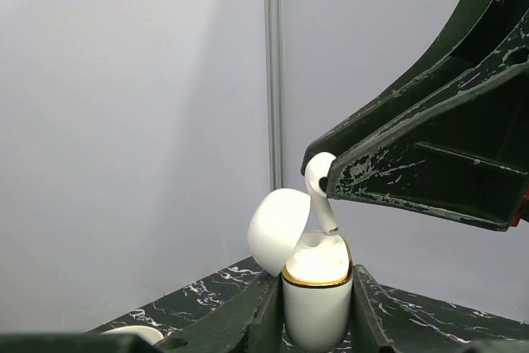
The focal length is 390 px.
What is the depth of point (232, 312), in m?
0.095
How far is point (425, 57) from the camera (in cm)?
16.7
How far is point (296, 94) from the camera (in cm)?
95.8
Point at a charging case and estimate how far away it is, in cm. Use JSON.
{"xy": [313, 260], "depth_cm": 12.3}
